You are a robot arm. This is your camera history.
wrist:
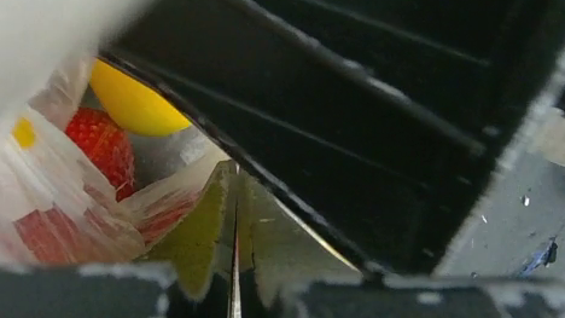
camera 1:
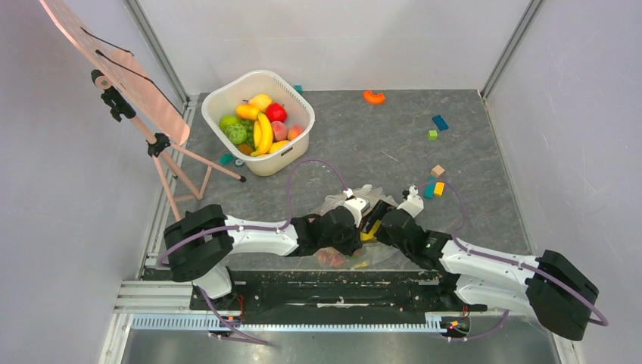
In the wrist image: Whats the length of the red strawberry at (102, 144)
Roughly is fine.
about 25 mm
